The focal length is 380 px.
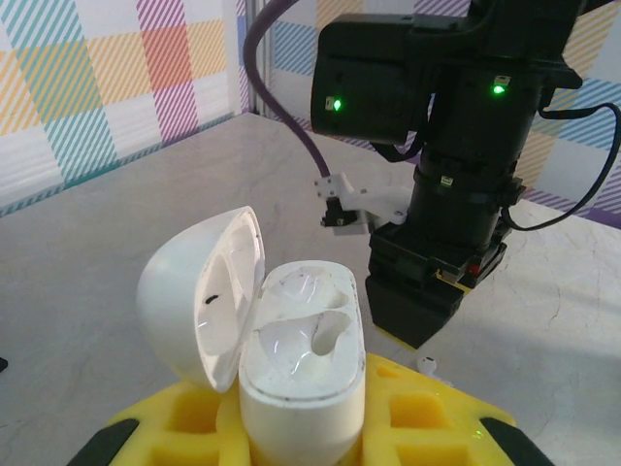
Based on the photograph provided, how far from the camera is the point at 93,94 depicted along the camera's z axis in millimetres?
529

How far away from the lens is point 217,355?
0.060 metres

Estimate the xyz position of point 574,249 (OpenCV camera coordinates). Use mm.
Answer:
(341, 20, 476)

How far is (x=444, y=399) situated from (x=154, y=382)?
289 millimetres

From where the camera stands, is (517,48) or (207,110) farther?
(207,110)

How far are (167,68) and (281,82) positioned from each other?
0.251m

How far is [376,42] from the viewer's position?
0.200 m

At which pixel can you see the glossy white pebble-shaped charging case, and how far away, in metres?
[303,340], 0.066 metres

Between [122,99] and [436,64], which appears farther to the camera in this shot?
[122,99]

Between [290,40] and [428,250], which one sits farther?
[290,40]

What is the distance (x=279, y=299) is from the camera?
77 mm

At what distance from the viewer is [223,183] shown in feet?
1.798

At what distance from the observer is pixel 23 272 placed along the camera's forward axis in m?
0.387

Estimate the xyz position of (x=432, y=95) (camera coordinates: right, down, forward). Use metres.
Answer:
(0.075, -0.081, 0.222)

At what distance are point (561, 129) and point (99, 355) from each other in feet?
2.166

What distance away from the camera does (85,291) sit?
0.371m

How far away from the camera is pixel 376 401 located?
6.5cm

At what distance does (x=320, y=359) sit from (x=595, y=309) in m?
0.454
